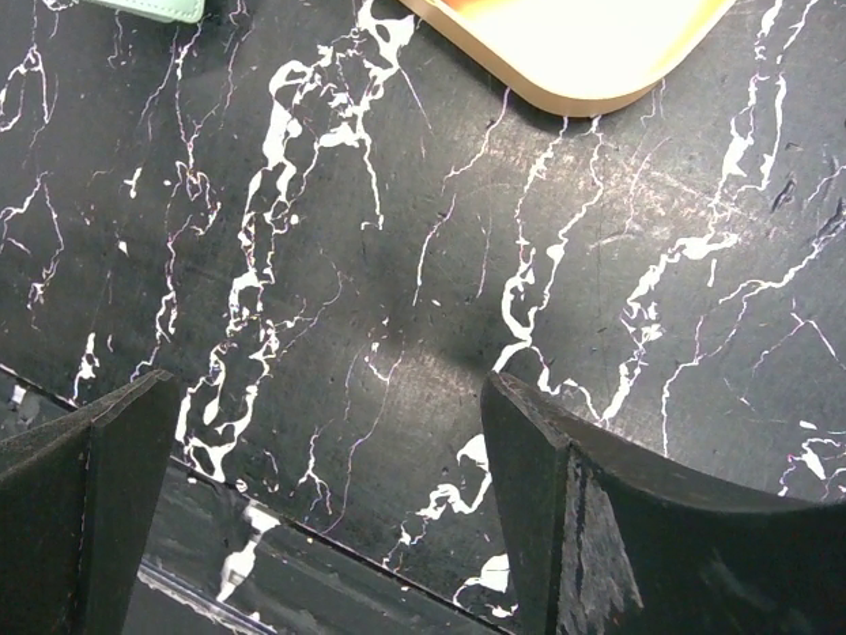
How far ahead along the tool axis is the tan oval tray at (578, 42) from the TCP?
=> Roughly 160 mm.
How far across, left or right, is the tan oval tray from the jaws?
=> About 102 mm to the right.
